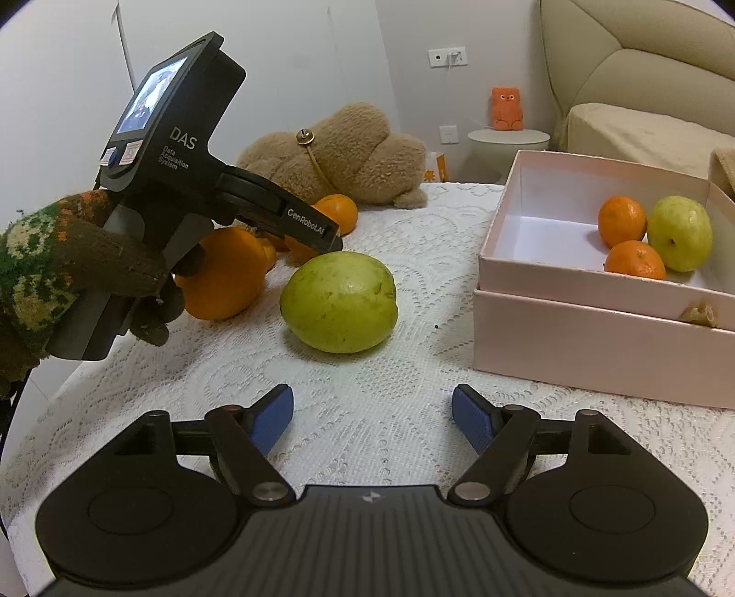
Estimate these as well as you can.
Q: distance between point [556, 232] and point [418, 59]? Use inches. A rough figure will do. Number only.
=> 57
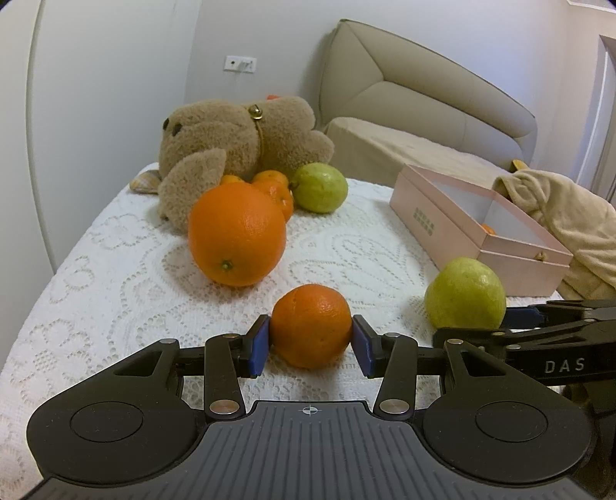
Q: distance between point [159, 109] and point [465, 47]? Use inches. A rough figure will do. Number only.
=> 72
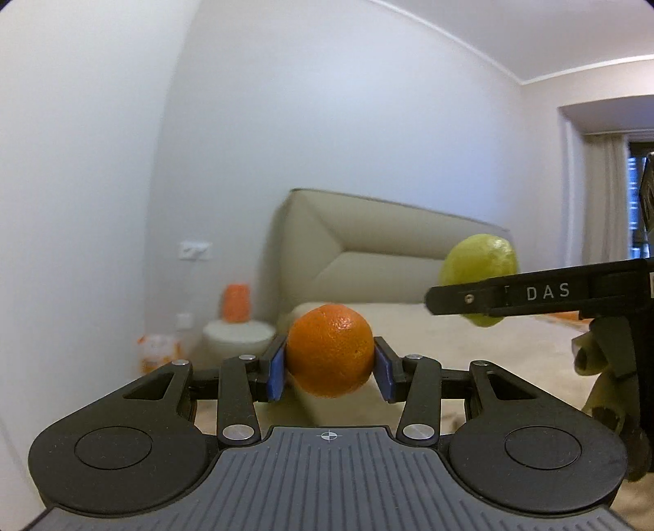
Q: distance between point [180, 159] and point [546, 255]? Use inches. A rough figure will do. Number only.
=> 112
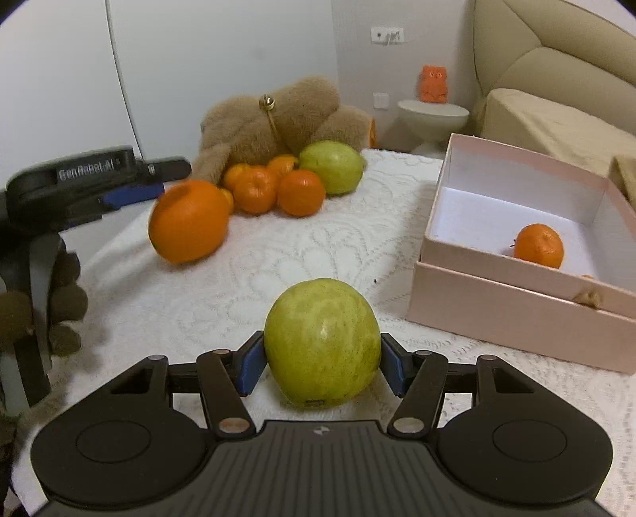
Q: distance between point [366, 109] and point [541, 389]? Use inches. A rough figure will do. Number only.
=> 67
